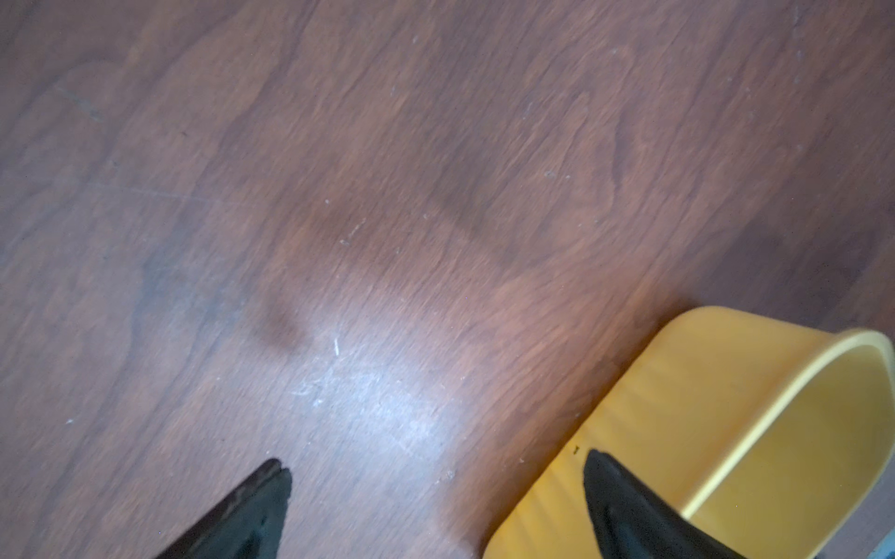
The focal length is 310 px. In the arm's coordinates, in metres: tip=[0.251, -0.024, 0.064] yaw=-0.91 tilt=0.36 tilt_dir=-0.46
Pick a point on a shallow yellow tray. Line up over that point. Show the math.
Shallow yellow tray: pixel (747, 416)
Going straight down, the gripper lands at: (407, 367)
Offset right in the picture ≈ 0.123 m
Offset up in the picture ≈ -0.010 m
Picture right, in the arm's axes = (cos(yaw), sin(yaw)) = (cos(-0.91), sin(-0.91)) = (0.614, -0.790)
Picture up, in the arm's axes = (-sin(yaw), cos(yaw)) = (0.790, 0.614)
Move = offset right × picture right + offset up × picture up = 0.123 × (0.614, -0.790) + (-0.010) × (0.790, 0.614) = (0.068, -0.103) m
New position = tip + move = (0.251, -0.024) + (0.068, -0.103) = (0.319, -0.127) m
Distance to move = √(0.068² + (-0.103)²) = 0.123 m
Lined up already (within 0.02 m)? 0.123 ≥ 0.02, so no
